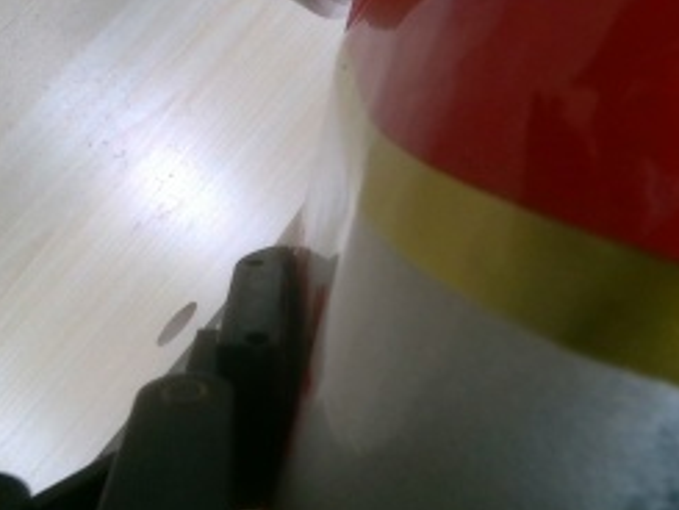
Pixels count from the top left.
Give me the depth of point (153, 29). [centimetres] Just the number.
24.4

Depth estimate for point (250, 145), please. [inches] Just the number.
13.8

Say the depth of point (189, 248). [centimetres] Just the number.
35.8

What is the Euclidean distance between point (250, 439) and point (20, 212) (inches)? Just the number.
8.3

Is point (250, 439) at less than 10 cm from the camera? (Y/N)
Y.

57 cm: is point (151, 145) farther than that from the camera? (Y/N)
N.

